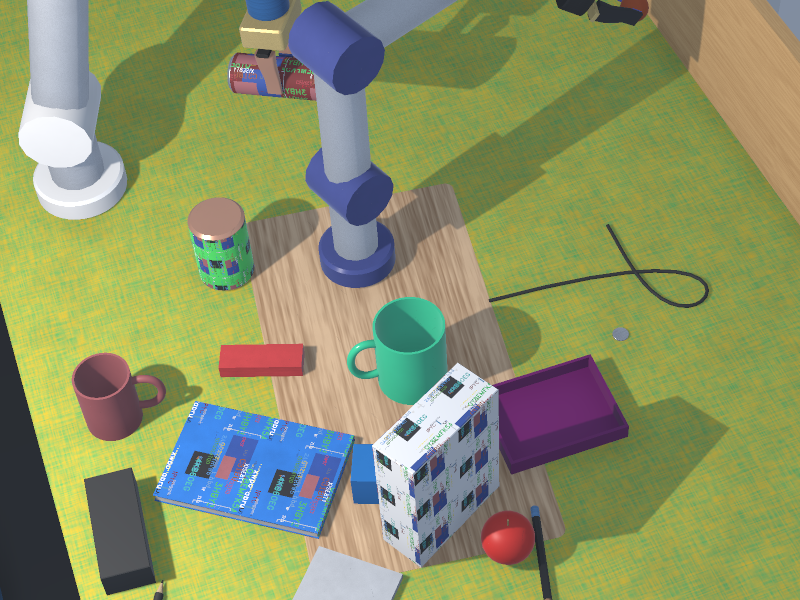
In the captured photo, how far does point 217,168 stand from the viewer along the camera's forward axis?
7.378 feet

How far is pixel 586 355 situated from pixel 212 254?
49.5cm

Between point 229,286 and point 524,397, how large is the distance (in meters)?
0.424

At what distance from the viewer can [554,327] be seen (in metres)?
2.039

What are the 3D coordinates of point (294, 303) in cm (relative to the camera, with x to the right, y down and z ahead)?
(-13.9, 0.5, 208.7)

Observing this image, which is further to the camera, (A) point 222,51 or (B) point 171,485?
(A) point 222,51

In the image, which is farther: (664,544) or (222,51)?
(222,51)

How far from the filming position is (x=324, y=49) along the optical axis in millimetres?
1795

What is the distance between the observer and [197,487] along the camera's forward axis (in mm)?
1900

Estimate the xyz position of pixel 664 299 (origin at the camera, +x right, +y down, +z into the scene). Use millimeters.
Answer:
(342, -1, 2053)

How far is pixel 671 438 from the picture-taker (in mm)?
1924

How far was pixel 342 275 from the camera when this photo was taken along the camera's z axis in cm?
207.7

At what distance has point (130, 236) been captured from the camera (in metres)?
2.176

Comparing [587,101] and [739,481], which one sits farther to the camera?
[587,101]

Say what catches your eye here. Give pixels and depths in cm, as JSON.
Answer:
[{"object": "book", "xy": [255, 469], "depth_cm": 191.2}, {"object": "box", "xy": [438, 463], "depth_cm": 171.3}]

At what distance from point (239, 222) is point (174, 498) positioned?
37.0 centimetres

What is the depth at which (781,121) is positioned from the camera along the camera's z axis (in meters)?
2.082

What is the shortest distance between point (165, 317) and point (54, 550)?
0.685 m
